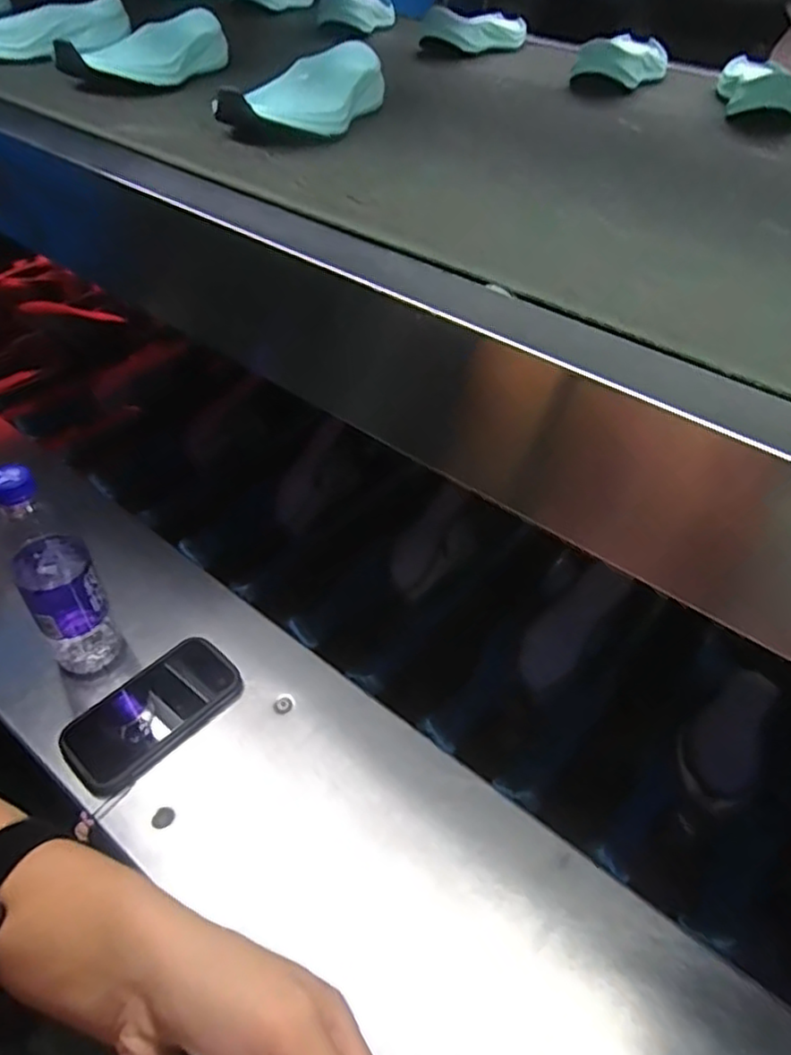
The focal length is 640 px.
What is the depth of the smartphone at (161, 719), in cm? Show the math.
Opposite edges: (74, 774), (229, 660)
True size parallel to the image plane ≈ 18.0 cm
Size in the image = √((229 − 74)² + (774 − 660)²) = 192 px
Distance from the camera = focal length × true size / size in the image = 640 × 18.0 / 192 = 60.0 cm
